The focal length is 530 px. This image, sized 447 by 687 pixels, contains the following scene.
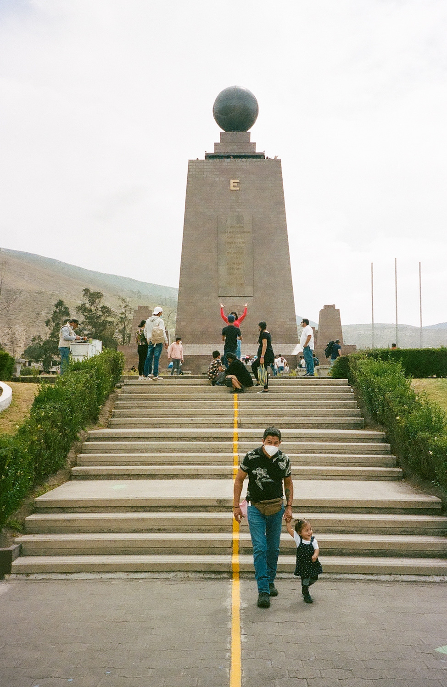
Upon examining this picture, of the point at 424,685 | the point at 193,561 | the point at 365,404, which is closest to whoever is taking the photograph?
the point at 424,685

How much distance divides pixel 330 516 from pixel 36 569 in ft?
10.8

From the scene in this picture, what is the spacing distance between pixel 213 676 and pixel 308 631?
0.94 meters

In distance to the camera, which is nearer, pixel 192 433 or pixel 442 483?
pixel 442 483

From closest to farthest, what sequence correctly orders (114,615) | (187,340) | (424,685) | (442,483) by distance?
(424,685), (114,615), (442,483), (187,340)

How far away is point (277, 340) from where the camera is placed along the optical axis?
22359 mm

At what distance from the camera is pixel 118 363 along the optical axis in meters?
12.3

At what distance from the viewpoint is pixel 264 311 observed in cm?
2241

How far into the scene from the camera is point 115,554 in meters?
5.76

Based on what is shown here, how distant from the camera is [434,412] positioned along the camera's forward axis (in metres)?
8.00

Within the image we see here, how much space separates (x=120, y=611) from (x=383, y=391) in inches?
259

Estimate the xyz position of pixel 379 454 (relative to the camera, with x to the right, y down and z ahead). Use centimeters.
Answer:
(252, 179, 855)

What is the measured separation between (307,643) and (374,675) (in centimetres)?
57

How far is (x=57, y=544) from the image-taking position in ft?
19.0

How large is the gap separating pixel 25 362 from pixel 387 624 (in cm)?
4355

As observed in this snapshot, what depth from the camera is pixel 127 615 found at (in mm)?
4414

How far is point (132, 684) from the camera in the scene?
11.3ft

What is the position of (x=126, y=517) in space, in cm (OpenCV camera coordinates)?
(-113, 202, 616)

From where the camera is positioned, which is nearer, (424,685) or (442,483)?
(424,685)

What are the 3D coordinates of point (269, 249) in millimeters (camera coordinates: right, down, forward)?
(1977, -4064, 22922)

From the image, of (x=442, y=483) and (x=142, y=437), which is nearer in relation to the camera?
(x=442, y=483)

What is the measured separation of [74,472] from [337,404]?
18.2 ft

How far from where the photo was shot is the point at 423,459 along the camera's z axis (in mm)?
7355
